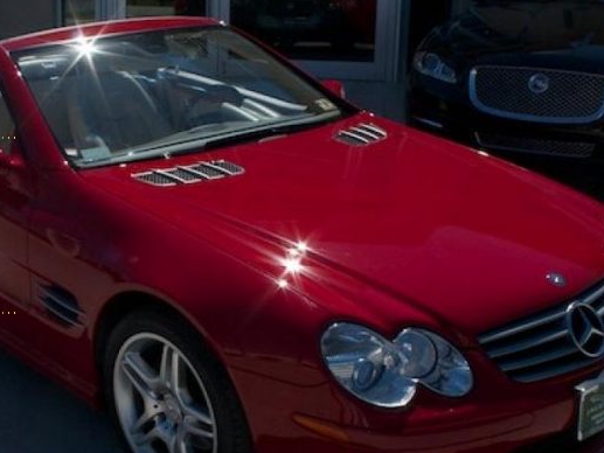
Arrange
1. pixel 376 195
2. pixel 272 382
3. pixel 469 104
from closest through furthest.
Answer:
pixel 272 382 → pixel 376 195 → pixel 469 104

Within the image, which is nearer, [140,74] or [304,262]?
[304,262]

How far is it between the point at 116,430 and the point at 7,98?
135 cm

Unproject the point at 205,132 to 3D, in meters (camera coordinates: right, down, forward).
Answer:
(-0.37, -0.36, 4.36)

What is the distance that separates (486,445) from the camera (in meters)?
3.13

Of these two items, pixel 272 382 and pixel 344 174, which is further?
pixel 344 174

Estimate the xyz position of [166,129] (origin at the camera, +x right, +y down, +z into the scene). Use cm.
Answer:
(-51, -37, 433)

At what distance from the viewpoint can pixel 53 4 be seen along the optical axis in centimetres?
1191

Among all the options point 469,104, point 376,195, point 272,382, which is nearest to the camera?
point 272,382

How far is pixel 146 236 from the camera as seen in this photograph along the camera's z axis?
351 cm

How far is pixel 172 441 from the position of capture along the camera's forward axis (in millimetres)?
3525

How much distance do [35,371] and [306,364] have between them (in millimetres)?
1648

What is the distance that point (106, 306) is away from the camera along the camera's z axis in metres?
3.61

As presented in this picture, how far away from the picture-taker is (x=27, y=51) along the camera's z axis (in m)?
4.47

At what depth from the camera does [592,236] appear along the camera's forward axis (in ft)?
12.7

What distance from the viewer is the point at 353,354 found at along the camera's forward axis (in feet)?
10.2

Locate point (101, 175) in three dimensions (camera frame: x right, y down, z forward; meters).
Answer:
(-0.69, -0.17, 3.90)

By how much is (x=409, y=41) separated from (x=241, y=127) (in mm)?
7479

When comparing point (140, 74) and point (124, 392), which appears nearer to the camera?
point (124, 392)

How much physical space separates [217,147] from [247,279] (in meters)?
1.11

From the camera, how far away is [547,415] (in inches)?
127

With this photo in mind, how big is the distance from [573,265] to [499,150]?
3193 millimetres

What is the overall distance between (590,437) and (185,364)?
1.22 metres
